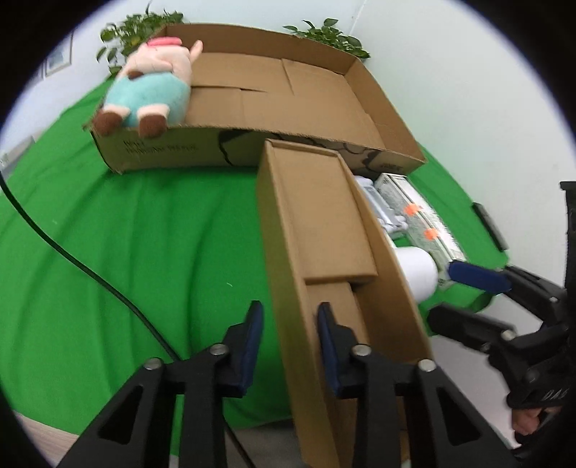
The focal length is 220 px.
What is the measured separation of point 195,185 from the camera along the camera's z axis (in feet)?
0.693

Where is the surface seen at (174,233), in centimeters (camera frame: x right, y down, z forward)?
(-9.9, -1.3, 17.2)

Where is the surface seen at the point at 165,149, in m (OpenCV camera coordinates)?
(-0.125, -0.099, 0.181)

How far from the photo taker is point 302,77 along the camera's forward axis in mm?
360

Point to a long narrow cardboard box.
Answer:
(317, 216)

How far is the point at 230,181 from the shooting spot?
0.229 metres

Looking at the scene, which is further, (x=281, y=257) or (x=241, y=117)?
(x=241, y=117)

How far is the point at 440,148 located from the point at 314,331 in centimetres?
82.2

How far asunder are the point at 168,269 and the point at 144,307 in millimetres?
36

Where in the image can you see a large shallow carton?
[274, 40]

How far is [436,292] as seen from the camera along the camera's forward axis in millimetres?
226

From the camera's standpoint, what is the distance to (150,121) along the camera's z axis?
0.130 meters

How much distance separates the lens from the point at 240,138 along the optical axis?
0.196m

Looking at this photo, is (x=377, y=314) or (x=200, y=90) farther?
(x=200, y=90)

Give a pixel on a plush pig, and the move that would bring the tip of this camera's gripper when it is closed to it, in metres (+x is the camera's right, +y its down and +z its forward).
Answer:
(151,83), offset (-0.131, -0.192, 0.004)

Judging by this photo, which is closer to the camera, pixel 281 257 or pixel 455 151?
pixel 281 257

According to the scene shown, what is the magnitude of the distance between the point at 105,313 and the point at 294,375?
14.0 centimetres

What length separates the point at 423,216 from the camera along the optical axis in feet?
0.811

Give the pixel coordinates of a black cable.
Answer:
(90, 274)

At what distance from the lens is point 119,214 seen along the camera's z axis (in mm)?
162

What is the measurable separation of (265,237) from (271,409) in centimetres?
13.5
